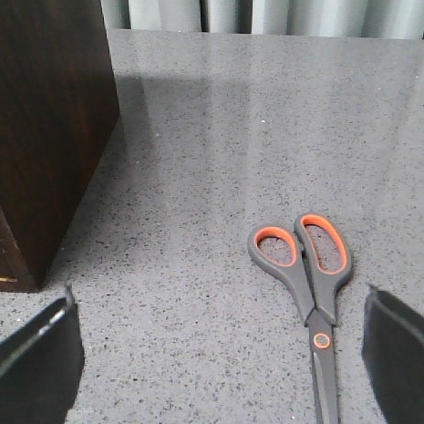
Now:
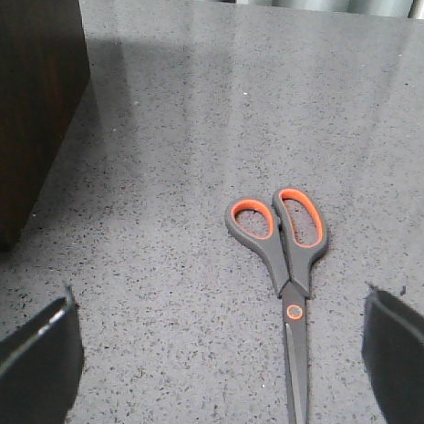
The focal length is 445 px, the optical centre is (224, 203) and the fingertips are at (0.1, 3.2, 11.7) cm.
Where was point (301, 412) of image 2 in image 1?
out of view
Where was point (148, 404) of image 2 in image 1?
out of view
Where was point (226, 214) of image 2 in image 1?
[249, 242]
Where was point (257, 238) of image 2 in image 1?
[280, 265]
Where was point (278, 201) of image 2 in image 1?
[300, 227]
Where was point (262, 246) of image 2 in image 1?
[285, 273]
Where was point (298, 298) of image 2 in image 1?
[325, 326]
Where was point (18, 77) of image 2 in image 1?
[46, 118]
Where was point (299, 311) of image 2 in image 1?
[326, 339]
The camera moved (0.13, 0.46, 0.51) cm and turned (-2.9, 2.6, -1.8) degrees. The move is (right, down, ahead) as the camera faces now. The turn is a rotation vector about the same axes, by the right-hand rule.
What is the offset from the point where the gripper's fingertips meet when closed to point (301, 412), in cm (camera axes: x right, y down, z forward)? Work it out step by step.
Match in image 1: out of view, so can't triangulate
Depth by eye ≈ 25.1 cm
Right of the camera = (x - centre x) × depth / focal length = (301 - 224) × 25.1 / 445 = 4.3 cm
Down from the camera = (y - centre y) × depth / focal length = (412 - 203) × 25.1 / 445 = 11.8 cm
Offset = (right, down, depth) - fingertips = (4.3, 11.8, 25.1) - (0.1, 3.2, 11.7) = (4.2, 8.6, 13.4) cm
Between the fingers? no
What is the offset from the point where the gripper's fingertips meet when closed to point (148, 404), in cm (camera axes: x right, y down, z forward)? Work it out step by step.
Match in image 1: out of view, so can't triangulate
Depth by eye ≈ 25.5 cm
Right of the camera = (x - centre x) × depth / focal length = (148 - 224) × 25.5 / 445 = -4.4 cm
Down from the camera = (y - centre y) × depth / focal length = (404 - 203) × 25.5 / 445 = 11.5 cm
Offset = (right, down, depth) - fingertips = (-4.4, 11.5, 25.5) - (0.1, 3.2, 11.7) = (-4.5, 8.3, 13.8) cm
Between the fingers? no
